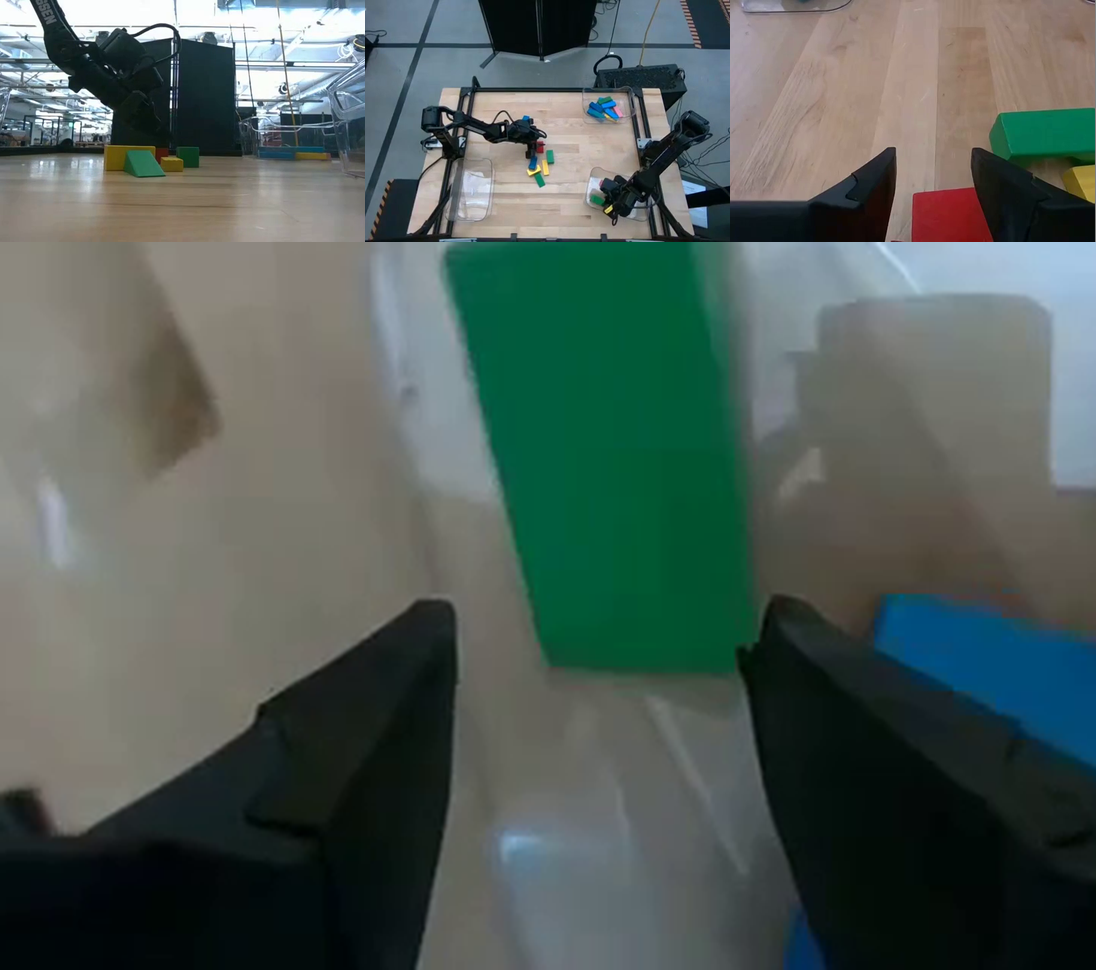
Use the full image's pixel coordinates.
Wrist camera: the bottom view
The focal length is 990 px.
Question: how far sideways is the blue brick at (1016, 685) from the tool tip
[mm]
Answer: 45 right

